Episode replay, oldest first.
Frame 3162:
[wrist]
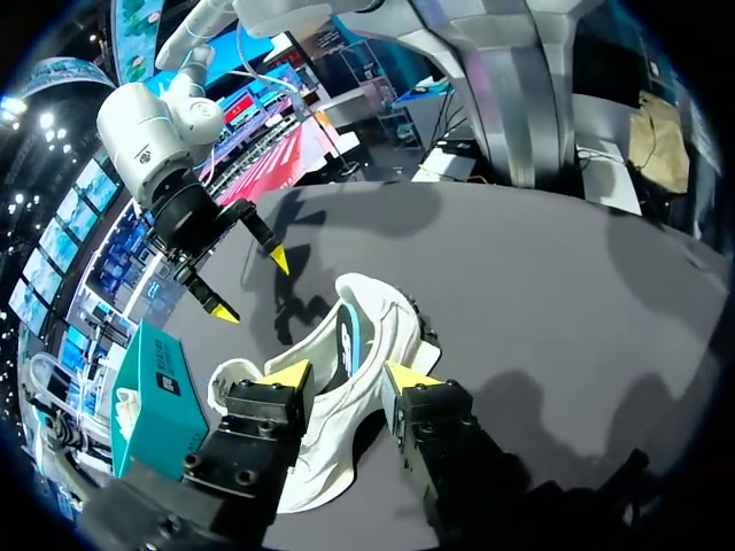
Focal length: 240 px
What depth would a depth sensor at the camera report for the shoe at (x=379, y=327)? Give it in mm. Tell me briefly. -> The shoe at (x=379, y=327) sits 177 millimeters from the camera.
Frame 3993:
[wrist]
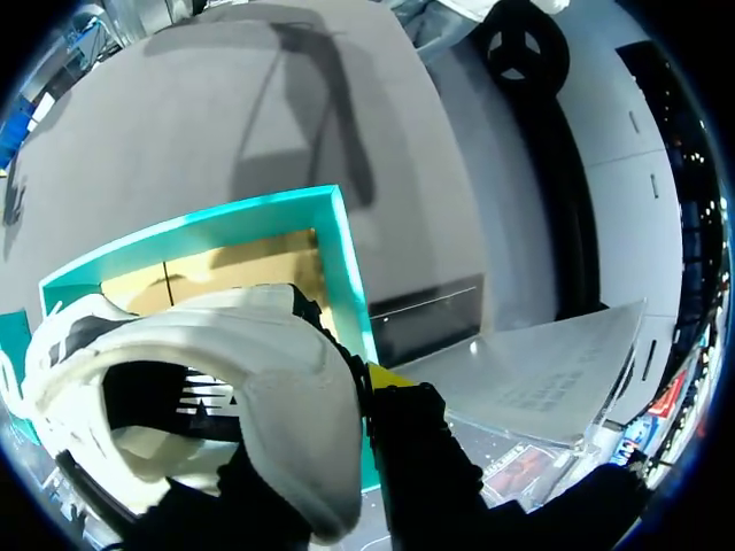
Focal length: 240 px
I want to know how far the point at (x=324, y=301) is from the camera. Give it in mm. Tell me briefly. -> The point at (x=324, y=301) sits 307 millimeters from the camera.
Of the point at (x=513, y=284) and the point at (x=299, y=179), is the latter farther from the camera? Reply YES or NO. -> NO.
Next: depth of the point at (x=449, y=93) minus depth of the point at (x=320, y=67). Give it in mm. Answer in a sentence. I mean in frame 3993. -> The point at (x=449, y=93) sits deeper in the scene than the point at (x=320, y=67), by 963 millimeters.
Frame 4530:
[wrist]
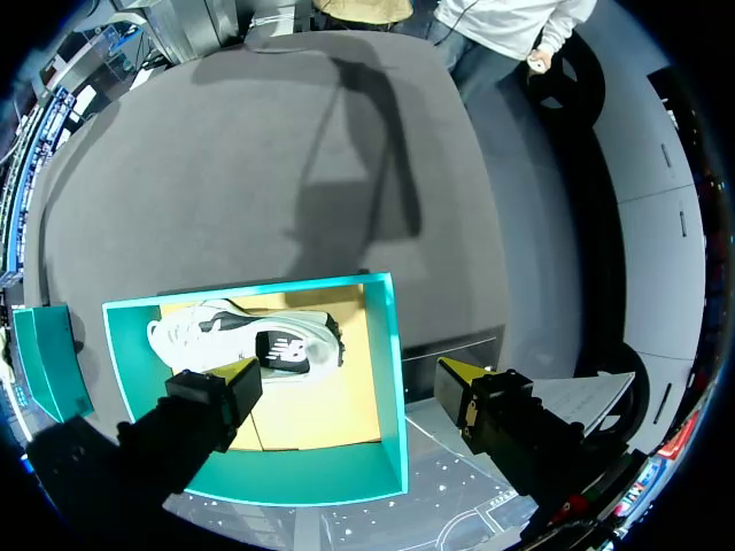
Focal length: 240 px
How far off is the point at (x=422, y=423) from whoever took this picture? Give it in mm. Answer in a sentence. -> The camera sees the point at (x=422, y=423) at a depth of 272 millimeters.
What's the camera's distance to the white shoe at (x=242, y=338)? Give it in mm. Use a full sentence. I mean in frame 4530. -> The distance between the camera and the white shoe at (x=242, y=338) comes out to 242 millimeters.
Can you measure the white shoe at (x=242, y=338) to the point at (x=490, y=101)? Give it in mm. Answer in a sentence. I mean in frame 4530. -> The distance separating the white shoe at (x=242, y=338) and the point at (x=490, y=101) is roughly 2078 millimeters.
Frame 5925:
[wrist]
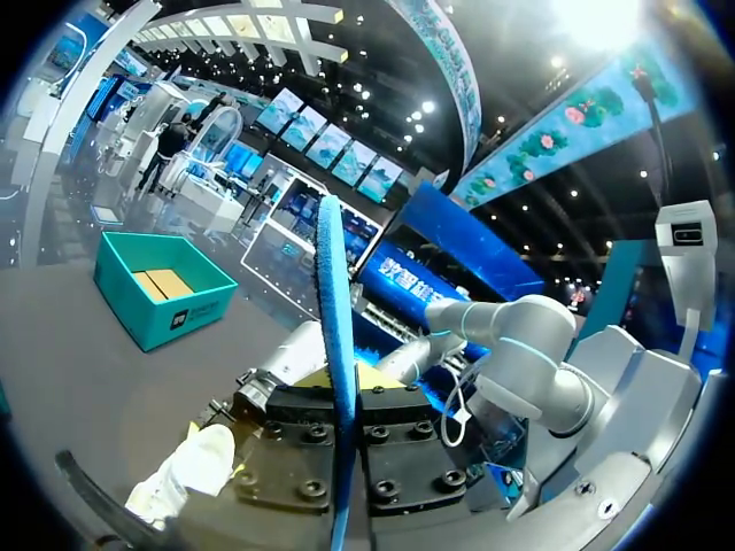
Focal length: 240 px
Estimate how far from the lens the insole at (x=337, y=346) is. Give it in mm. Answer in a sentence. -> The z-distance from the camera to the insole at (x=337, y=346) is 81 millimeters.
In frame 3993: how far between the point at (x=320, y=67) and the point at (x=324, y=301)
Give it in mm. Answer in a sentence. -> The straight-line distance between the point at (x=320, y=67) and the point at (x=324, y=301) is 393 millimeters.
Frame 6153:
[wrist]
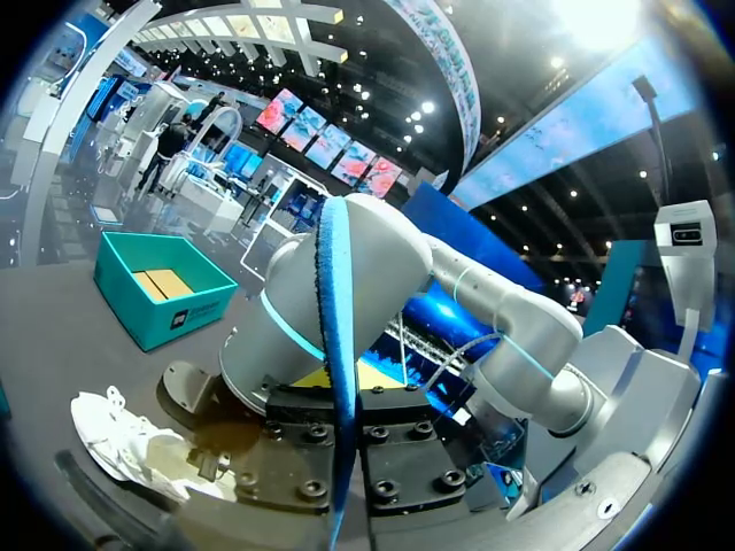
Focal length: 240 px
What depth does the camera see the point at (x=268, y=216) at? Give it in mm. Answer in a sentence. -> From where the picture was taken, the point at (x=268, y=216) is about 5913 millimeters away.
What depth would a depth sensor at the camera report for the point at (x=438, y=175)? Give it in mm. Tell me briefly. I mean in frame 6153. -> The camera depth at the point at (x=438, y=175) is 5947 millimeters.
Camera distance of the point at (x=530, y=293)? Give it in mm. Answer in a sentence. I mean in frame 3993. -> The point at (x=530, y=293) appears at a camera distance of 1443 millimeters.
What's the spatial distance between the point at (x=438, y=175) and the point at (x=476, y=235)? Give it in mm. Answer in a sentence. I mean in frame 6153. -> The vector from the point at (x=438, y=175) to the point at (x=476, y=235) has a length of 4592 millimeters.
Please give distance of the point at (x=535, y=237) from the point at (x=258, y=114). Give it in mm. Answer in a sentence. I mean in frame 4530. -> As the crow flies, the point at (x=535, y=237) to the point at (x=258, y=114) is 1645 millimeters.
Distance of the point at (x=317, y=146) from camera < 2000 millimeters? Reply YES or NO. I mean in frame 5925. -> NO.
